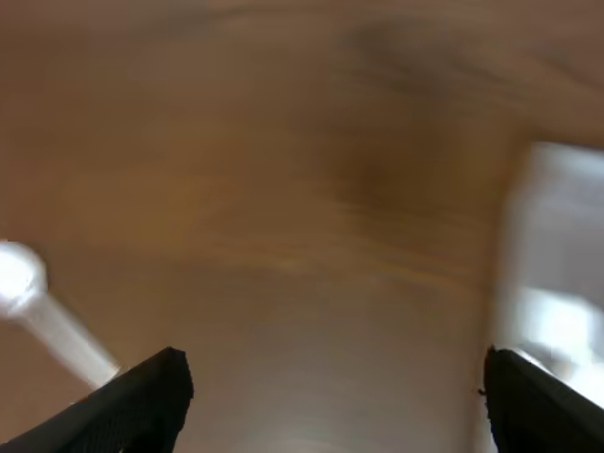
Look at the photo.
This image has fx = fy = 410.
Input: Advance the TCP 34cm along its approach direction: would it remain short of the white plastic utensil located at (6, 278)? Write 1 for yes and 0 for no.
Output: 0
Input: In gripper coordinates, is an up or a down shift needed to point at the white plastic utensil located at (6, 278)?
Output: down
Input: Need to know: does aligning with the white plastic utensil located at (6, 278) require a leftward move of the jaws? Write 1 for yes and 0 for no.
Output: 1
